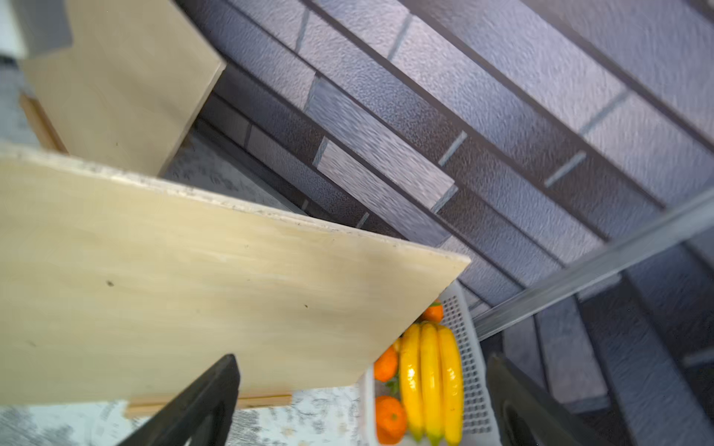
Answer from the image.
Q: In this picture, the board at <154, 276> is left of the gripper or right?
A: Left
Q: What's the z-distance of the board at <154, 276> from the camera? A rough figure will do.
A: 19 cm
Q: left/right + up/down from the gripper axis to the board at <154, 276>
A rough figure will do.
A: Left by 16 cm, down by 3 cm
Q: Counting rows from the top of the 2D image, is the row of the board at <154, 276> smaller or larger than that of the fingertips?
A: Smaller
